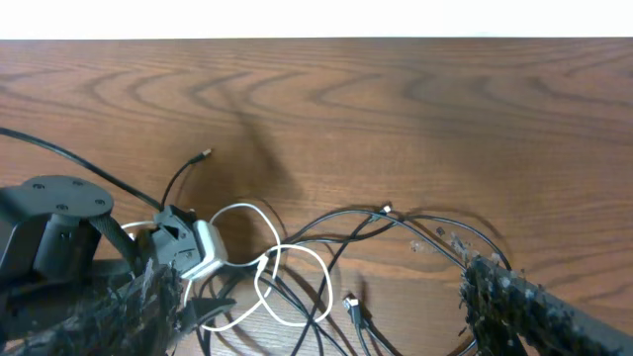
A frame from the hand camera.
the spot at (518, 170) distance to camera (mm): 407
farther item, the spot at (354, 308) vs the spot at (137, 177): spot at (137, 177)
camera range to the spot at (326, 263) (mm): 411
